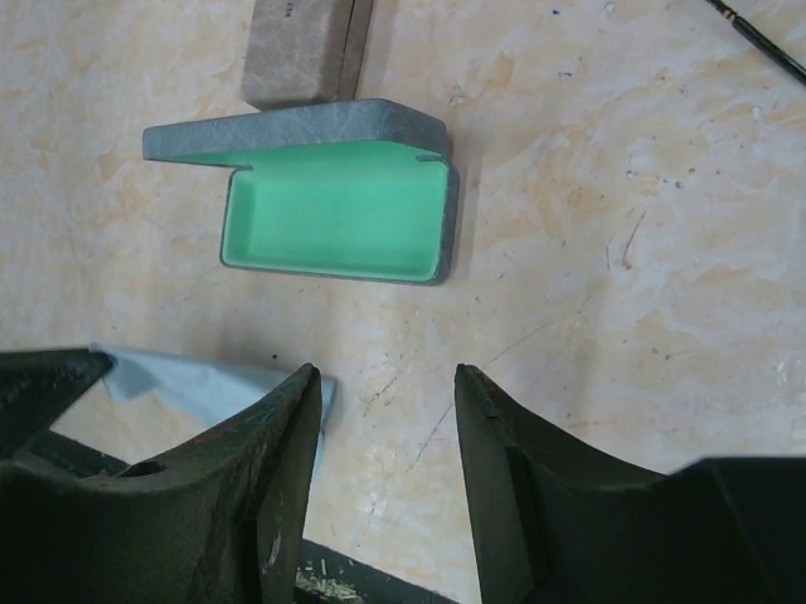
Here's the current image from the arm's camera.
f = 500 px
30 cm forward along the gripper axis — would that still leave it short of the sunglasses at (758, 33)? Return a boolean.
Answer: false
Operator question: is the sunglasses at (758, 33) on the right of the gripper? Return a boolean.
Answer: true
